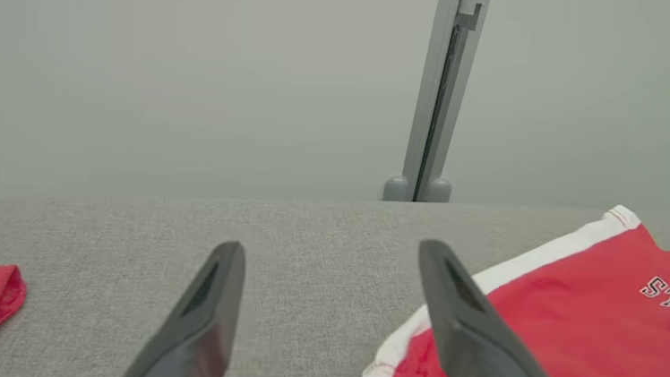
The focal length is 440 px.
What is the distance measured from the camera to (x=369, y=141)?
2.261 feet

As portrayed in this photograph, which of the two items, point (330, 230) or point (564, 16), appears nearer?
point (330, 230)

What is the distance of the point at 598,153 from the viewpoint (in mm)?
741

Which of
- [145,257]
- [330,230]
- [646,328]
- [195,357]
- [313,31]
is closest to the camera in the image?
[195,357]

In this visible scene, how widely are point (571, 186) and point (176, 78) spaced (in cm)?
66.8

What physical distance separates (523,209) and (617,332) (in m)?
0.189

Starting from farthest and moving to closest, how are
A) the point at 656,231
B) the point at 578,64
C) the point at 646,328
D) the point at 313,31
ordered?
the point at 578,64, the point at 313,31, the point at 656,231, the point at 646,328

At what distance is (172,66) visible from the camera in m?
0.606

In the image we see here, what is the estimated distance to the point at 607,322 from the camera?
0.230 meters

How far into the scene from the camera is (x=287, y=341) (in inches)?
8.60

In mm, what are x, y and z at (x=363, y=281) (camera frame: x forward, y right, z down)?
(268, 18, 58)

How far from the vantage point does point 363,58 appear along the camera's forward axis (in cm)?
62.9

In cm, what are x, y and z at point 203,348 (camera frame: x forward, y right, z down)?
(7.6, -2.3, 2.8)

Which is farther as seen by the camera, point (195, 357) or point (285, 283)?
point (285, 283)

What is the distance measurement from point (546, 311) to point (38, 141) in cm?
68.3

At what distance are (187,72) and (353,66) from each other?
227mm

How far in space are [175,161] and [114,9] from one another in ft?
0.704

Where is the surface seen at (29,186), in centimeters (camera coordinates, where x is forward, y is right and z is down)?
(66.0, -46.0, -0.3)

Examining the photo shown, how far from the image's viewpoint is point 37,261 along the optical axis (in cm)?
26.5

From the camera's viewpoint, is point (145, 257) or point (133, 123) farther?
point (133, 123)

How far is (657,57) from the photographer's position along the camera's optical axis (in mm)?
667

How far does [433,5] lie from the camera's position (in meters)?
0.606

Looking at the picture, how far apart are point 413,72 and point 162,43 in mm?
344
